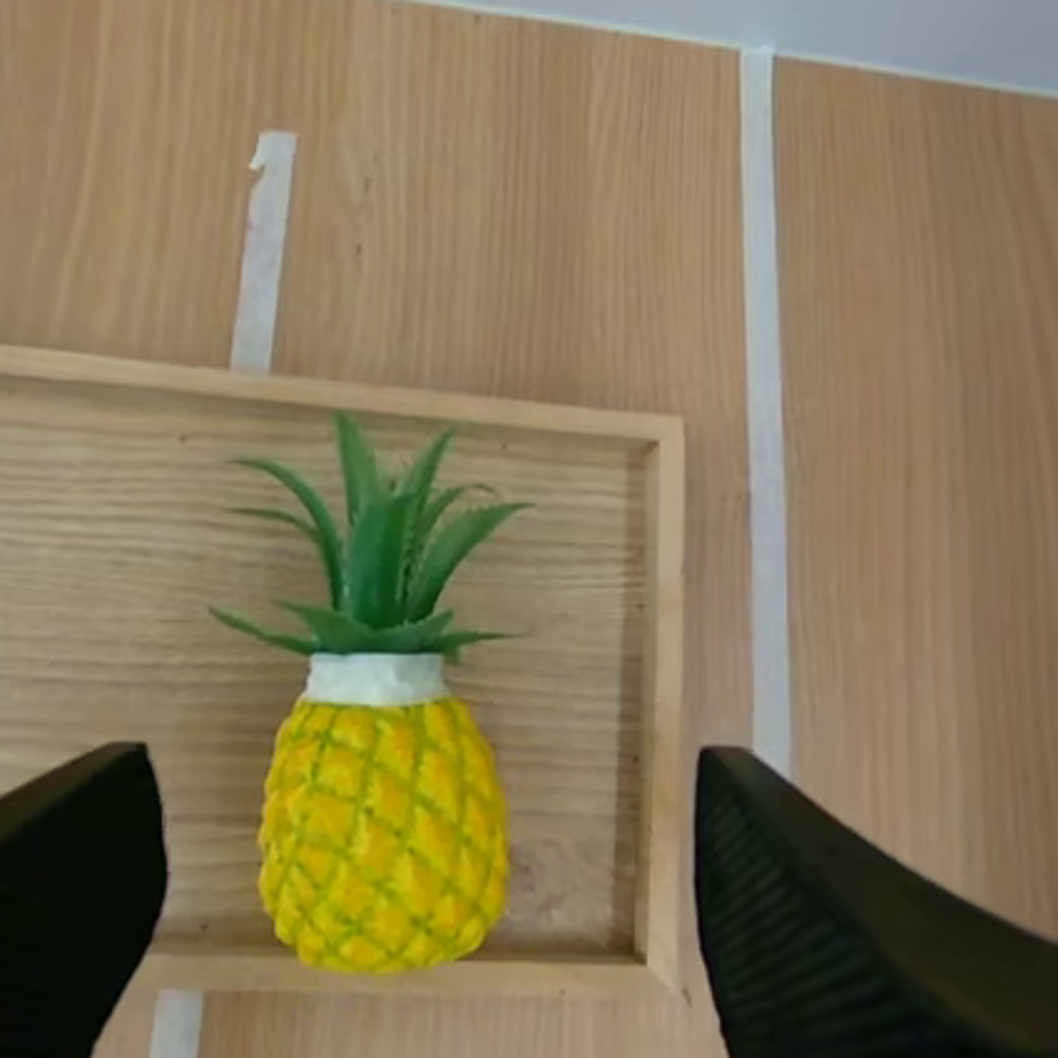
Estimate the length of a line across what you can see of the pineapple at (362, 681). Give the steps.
Actual size: about 11.7 cm
Edge pixels: (348, 969), (374, 459)
Size in the image = sqrt((374 - 348)^2 + (969 - 459)^2) = 511 px
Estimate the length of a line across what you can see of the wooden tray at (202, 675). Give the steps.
Actual size: about 15.9 cm
Edge pixels: (170, 985), (235, 374)
Size in the image = sqrt((235 - 170)^2 + (985 - 374)^2) = 614 px
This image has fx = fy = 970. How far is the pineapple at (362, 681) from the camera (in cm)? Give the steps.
Depth = focal length * actual size / size in the image = 970 * 11.7 / 511 = 22.2 cm
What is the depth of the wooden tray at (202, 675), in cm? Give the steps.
Depth = focal length * actual size / size in the image = 970 * 15.9 / 614 = 25.1 cm
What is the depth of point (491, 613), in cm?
28.0
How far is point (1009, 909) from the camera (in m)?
0.29
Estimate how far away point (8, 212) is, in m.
0.29
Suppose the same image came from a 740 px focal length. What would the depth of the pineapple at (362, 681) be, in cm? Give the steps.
Depth = focal length * actual size / size in the image = 740 * 11.7 / 511 = 16.9 cm
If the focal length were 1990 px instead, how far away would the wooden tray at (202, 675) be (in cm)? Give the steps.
Depth = focal length * actual size / size in the image = 1990 * 15.9 / 614 = 51.5 cm
